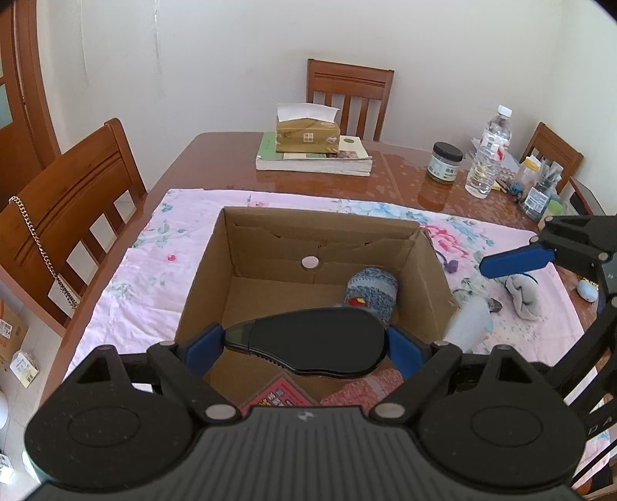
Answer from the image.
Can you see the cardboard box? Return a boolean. true
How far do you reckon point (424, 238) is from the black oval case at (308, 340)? 20.2cm
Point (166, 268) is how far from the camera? 35.5cm
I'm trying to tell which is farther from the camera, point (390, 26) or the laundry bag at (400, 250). laundry bag not visible
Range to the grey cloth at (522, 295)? 32.9cm
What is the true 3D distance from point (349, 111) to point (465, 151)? 68.9cm
